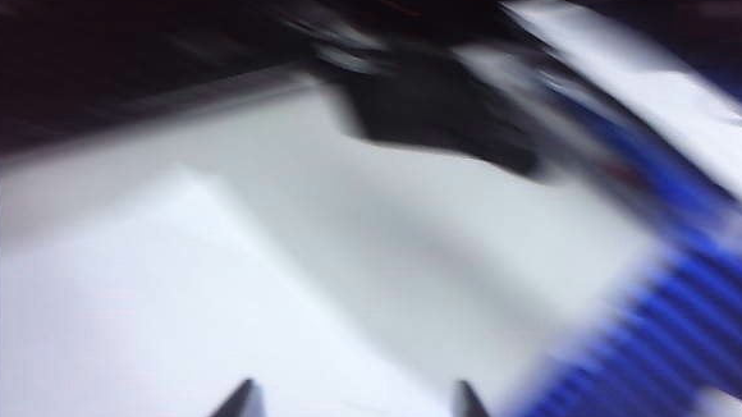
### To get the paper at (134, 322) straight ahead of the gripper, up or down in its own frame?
Move the gripper down.

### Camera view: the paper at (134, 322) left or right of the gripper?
The answer is left.

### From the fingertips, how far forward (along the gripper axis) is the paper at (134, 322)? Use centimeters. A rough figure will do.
The paper at (134, 322) is 18 cm ahead.

